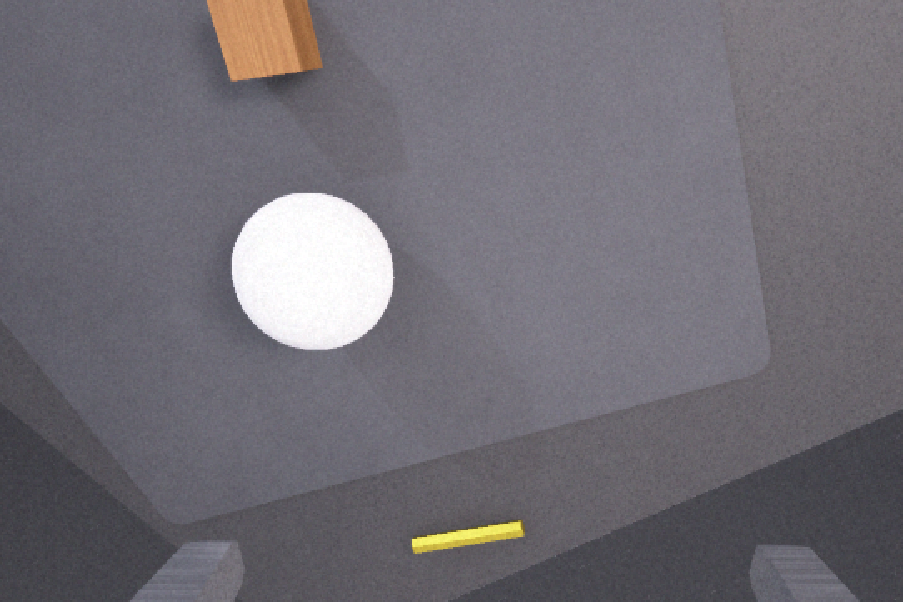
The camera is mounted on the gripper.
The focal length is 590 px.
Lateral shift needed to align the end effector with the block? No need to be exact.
7 centimetres left
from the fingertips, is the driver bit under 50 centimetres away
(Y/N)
Y
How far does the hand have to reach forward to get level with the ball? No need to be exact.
11 centimetres
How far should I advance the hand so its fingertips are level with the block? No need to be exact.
14 centimetres
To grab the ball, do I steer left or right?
Left
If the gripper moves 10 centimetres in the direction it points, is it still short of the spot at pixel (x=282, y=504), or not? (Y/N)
Y
